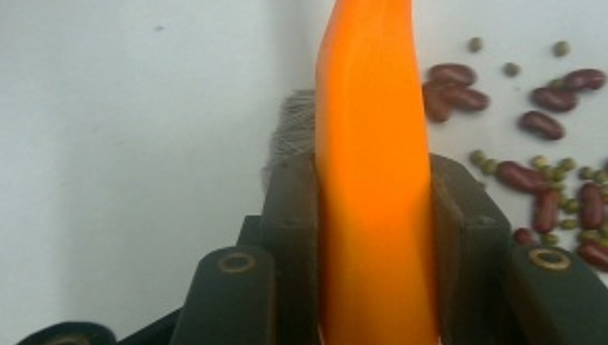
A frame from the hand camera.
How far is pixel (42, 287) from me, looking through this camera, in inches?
5.9 in or so.
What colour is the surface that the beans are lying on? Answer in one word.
White
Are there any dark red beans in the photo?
Yes, there are.
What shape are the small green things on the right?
They are small and roughly round.
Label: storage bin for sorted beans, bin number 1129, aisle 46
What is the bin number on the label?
The bin number is 1129.
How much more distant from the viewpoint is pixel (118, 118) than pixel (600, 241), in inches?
Pixel (118, 118) sits 1.0 in further back.
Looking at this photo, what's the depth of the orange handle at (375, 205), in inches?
3.5 in from the camera.
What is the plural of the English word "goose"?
The plural of "goose" is "geese".
